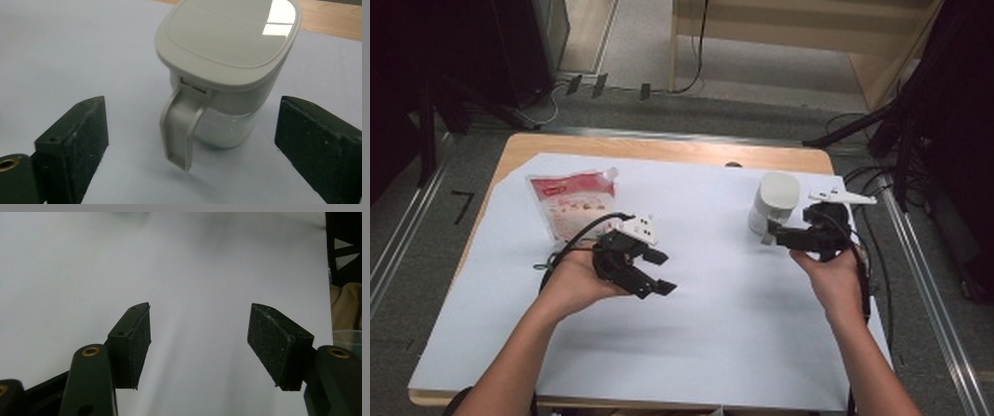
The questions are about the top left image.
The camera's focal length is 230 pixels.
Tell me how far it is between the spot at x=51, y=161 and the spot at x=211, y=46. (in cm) Roughly 9.8 centimetres.
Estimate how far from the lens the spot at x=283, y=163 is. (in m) Approximately 0.199 metres.
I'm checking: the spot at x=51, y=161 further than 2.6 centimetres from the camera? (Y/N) Y
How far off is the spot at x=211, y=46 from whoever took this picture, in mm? It's 129 millimetres away.
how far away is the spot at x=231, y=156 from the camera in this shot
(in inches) I'd estimate 8.1 inches.
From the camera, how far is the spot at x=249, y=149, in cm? I'd say 20.8 centimetres.
